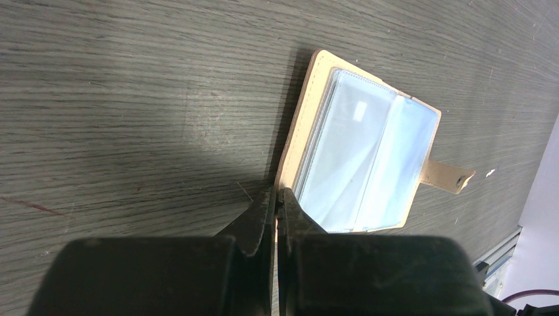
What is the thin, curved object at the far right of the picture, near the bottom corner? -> A cable
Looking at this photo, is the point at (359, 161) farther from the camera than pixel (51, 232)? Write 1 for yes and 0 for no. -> 1
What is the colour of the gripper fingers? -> Black
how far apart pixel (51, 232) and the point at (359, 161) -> 15.1cm
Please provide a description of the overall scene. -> The photograph looks down at a wood-grained surface on which a flat, rounded-cornered item with a tan border and a pale, glossy face is lying, with a small tan tab extending from one side. Dark gripper fingers intrude from the bottom of the frame and meet near the item's edge. Part of a pale surface and a cable are visible at the lower right.
